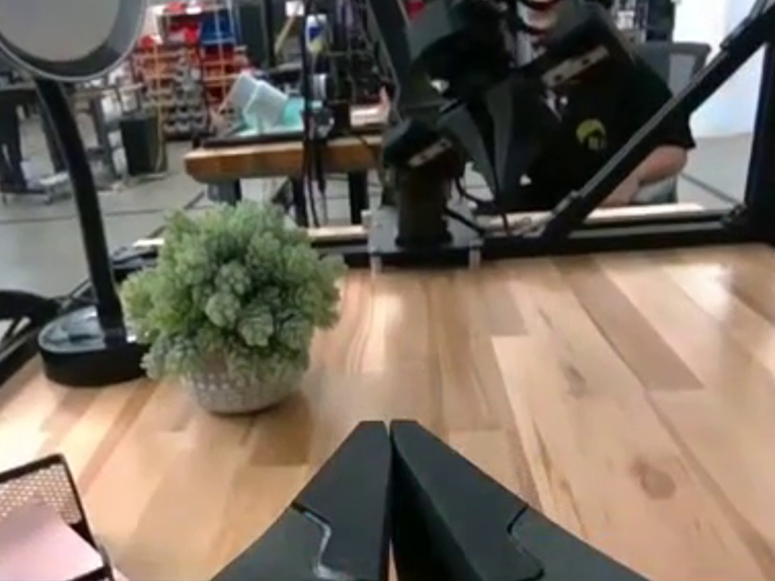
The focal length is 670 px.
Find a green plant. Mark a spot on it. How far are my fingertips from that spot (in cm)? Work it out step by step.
Where the fingertips would meet: at (400, 457), depth ≈ 11.0 cm
Green plant: at (232, 302), depth ≈ 39.5 cm
Forward = object depth - fingertip depth = 39.5 - 11.0 = 28.5 cm
Right of the fingertips ≈ -7.3 cm
Down from the fingertips ≈ -4.2 cm
Total distance = √(forward² + right² + down²) = √(28.5² + (-7.3)² + (-4.2)²) = 29.7 cm
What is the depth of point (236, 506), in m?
0.379
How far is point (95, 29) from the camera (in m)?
0.467
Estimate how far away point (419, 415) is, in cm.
44.8
